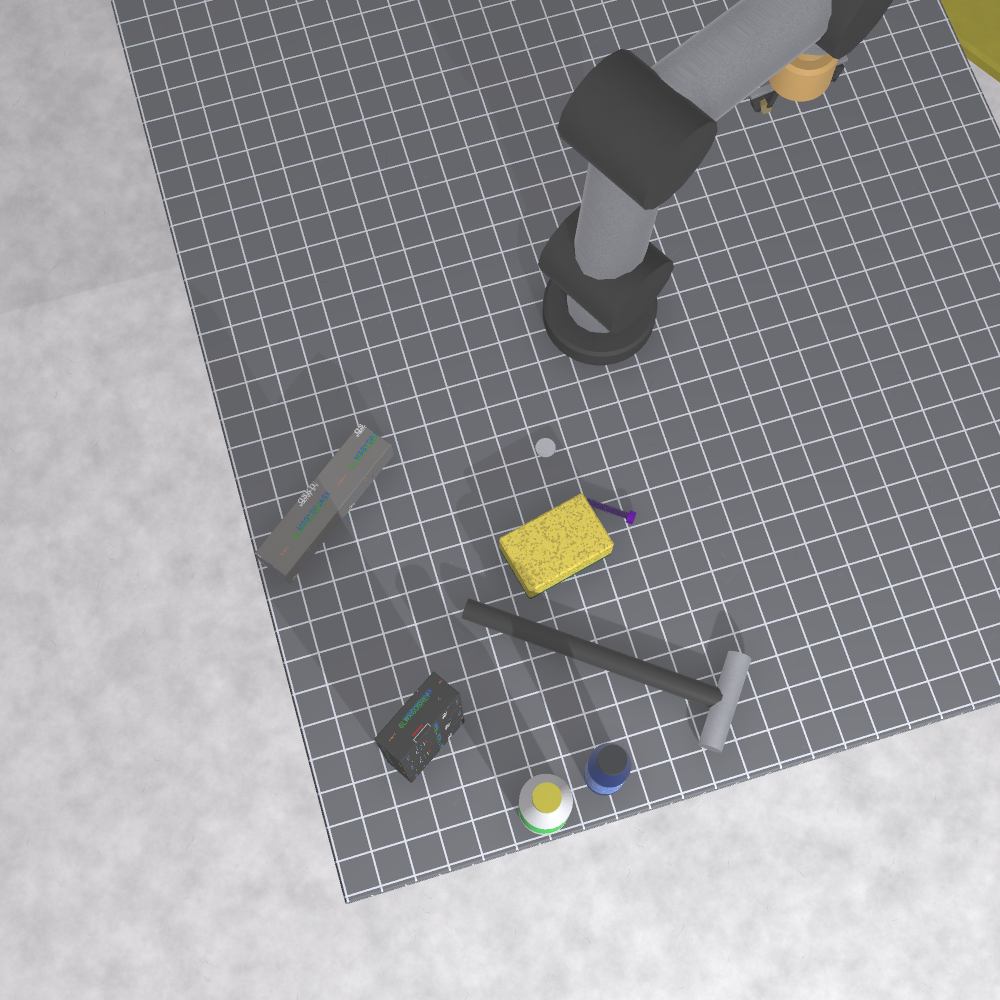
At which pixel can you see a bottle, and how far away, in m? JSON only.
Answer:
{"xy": [545, 804], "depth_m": 1.498}

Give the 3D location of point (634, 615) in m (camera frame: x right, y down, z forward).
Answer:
(0.153, 0.131, 1.680)

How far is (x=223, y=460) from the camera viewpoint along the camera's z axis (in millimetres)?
2544

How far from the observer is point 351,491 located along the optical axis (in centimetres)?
168.3

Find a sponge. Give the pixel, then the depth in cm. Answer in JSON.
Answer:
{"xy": [555, 545], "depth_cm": 166.3}

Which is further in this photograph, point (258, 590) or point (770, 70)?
point (258, 590)

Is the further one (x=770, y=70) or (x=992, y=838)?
(x=992, y=838)

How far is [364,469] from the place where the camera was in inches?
66.55

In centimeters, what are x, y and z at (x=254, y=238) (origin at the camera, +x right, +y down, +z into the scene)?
(-30.3, -32.2, 182.1)

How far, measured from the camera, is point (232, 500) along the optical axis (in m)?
2.523

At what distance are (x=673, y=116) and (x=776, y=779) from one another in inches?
52.33

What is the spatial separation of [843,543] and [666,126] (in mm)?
577

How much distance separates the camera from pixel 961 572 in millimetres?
1694

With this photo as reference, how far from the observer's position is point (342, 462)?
169.3cm

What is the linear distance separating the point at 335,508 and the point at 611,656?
35.3cm

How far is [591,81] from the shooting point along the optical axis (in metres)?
1.376

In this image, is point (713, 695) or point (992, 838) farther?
point (992, 838)

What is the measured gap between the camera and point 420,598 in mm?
1686

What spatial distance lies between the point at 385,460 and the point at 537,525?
19.8 cm
